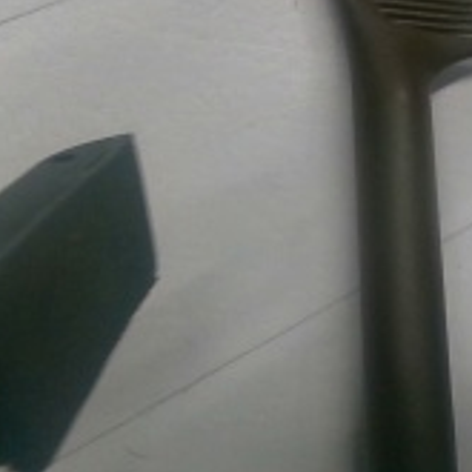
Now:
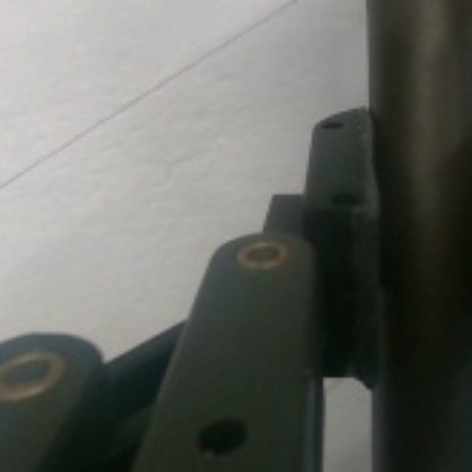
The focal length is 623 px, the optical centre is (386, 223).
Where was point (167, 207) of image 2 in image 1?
[284, 36]
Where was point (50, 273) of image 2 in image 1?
[155, 76]
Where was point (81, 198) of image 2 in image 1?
[196, 8]
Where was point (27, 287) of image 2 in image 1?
[129, 86]
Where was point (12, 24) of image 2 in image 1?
out of view
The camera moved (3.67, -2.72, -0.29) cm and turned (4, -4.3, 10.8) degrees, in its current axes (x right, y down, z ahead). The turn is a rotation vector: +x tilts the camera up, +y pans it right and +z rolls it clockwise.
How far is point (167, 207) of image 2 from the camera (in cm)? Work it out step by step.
Match in image 1: (284, 36)
Lens distortion: small
Without the rotation = (284, 36) rotated by (-4, 4.3, -10.8) degrees = (304, 101)
Parallax in x = 304 - 167 = 137 px
Pixels from centre = 304 - 386 = -82 px
Depth = (focal length × move right - pixels from centre × move ahead) / parallax = (623 × 3.67 - (-82) × (-0.29)) / 137 = (2286.41 - 23.78) / 137 = 2262.63 / 137 = 16.5 cm
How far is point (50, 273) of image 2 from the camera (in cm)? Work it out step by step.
Match in image 1: (155, 76)
Lens distortion: small
Without the rotation = (155, 76) rotated by (-4, 4.3, -10.8) degrees = (191, 164)
Parallax in x = 191 - 50 = 141 px
Pixels from centre = 191 - 386 = -195 px
Depth = (focal length × move right - pixels from centre × move ahead) / parallax = (623 × 3.67 - (-195) × (-0.29)) / 141 = (2286.41 - 56.55) / 141 = 2229.86 / 141 = 15.8 cm
